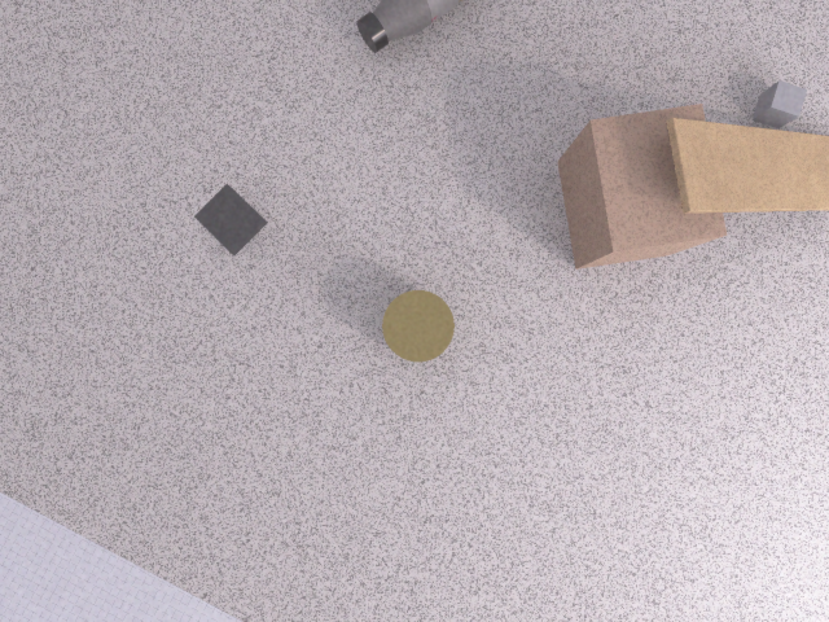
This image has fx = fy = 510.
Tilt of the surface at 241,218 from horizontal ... 10 deg
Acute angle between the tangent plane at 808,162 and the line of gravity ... 62 deg
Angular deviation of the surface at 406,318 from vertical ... 90 deg
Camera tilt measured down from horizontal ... 86 deg
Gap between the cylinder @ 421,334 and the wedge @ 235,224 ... 0.138 m
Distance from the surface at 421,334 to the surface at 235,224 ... 0.198 m
